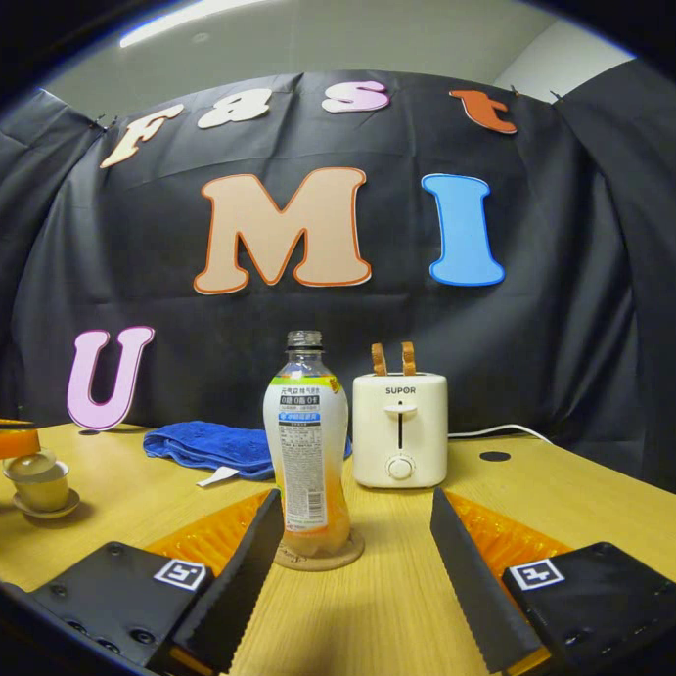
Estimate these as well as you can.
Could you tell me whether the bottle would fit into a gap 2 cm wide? no
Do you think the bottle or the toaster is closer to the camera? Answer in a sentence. The bottle is closest.
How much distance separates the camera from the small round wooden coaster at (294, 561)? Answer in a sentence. That's 21.1 cm.
